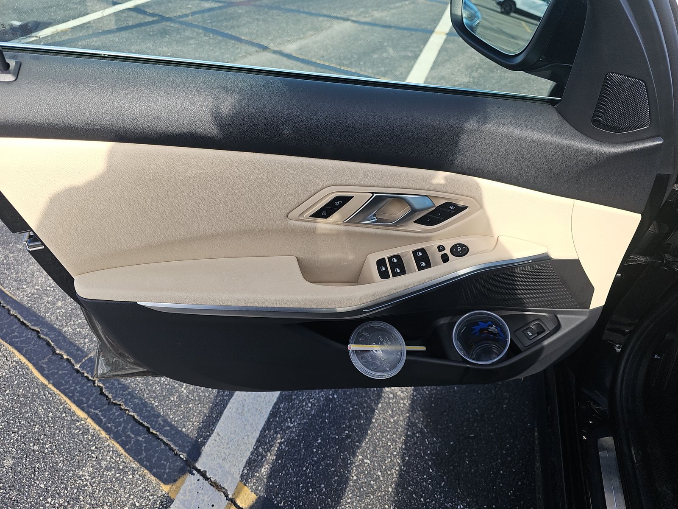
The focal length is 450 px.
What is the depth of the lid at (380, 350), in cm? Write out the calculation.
Endpoints: (347, 348), (406, 348)
Actual size ≈ 9.8 cm
Apparent size = 406 − 347 = 59 px
Distance = focal length × actual size / apparent size = 450 × 9.8 / 59 = 74.7 cm
